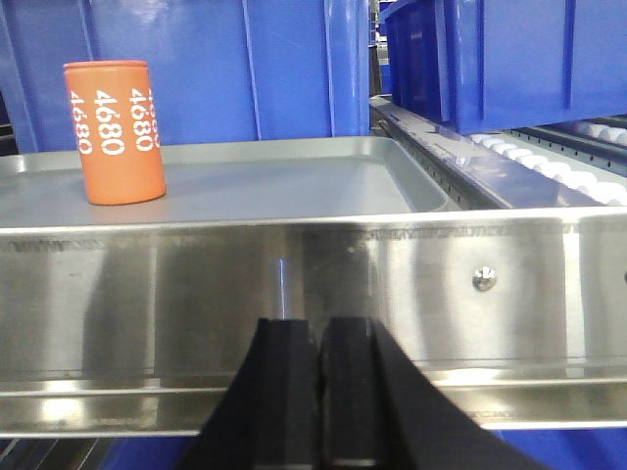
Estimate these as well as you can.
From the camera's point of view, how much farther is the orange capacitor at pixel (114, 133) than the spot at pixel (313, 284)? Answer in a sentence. The additional distance from the camera to the orange capacitor at pixel (114, 133), beyond the spot at pixel (313, 284), is 7.6cm.
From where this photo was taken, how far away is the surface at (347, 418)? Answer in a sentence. Relative to the camera, the surface at (347, 418) sits at a depth of 7.9cm.
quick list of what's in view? An orange cylinder-like object with numbers on it, a grey flat surface with metal sides, blue panels, a row of white rollers and the dark gripper.
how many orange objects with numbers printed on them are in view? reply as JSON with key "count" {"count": 1}
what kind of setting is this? It looks like a conveyor or sorting station with metal sides and blue panels behind it.
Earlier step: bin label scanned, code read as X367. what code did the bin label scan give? The bin label scan gave X367.
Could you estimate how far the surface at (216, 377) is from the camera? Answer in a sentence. In camera coordinates, the surface at (216, 377) has a depth of 21.1cm.
